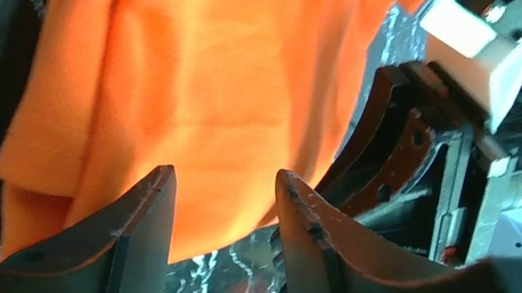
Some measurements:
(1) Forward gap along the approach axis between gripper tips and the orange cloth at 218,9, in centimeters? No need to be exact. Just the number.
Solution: 5
